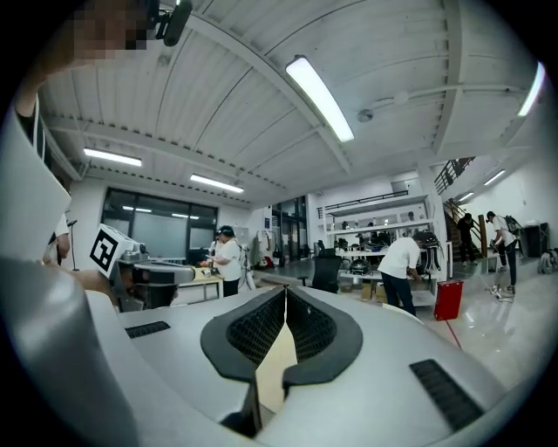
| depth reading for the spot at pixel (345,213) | 2.67 meters |
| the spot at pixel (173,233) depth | 3.12 meters |
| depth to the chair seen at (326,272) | 2.06 meters |
